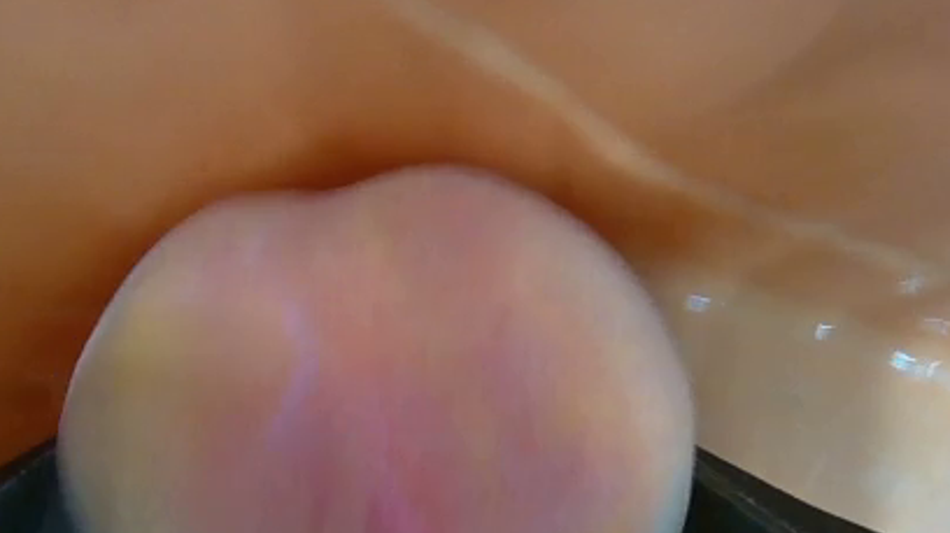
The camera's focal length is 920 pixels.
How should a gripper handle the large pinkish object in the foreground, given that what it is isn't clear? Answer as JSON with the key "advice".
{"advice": "Grip it gently and evenly, since it could be soft or delicate"}
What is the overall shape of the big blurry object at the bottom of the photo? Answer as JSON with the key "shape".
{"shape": "rounded, with a shallow notch in its top edge"}
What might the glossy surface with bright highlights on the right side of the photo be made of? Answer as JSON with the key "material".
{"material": "something smooth and shiny, possibly plastic or a glazed material"}
